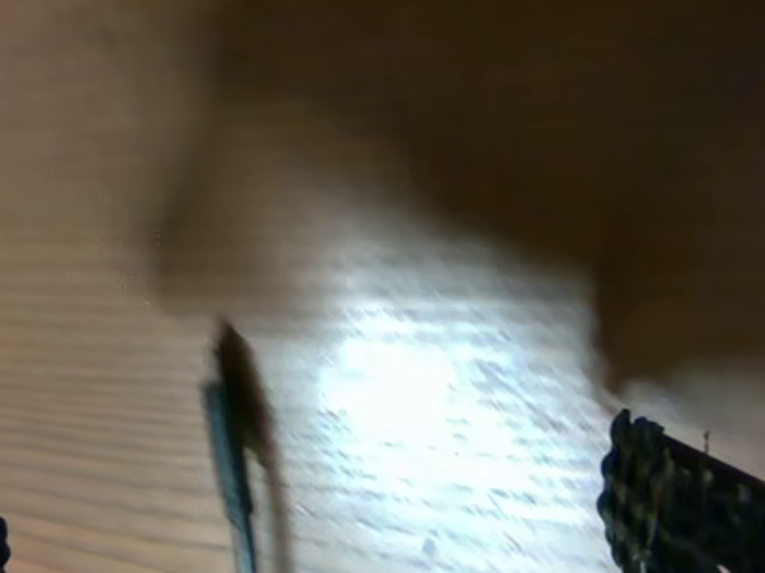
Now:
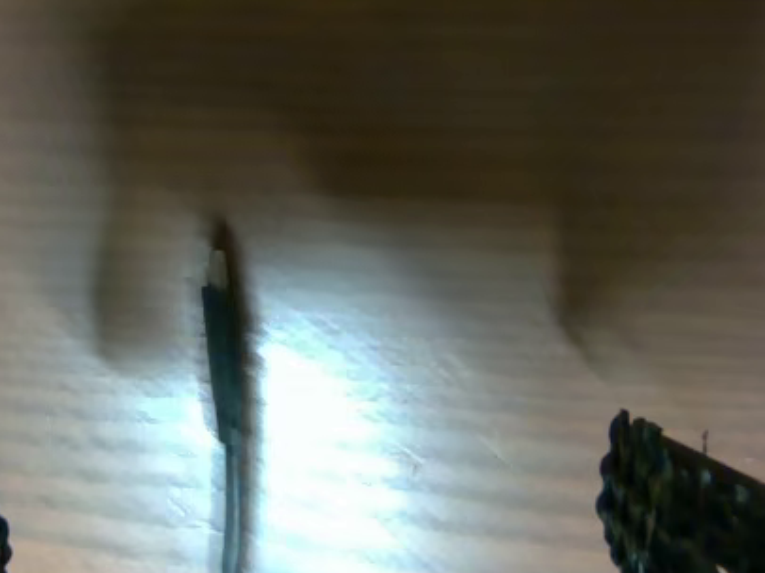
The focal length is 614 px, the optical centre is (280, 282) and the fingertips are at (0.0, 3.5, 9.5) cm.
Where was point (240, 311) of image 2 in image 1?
[251, 404]
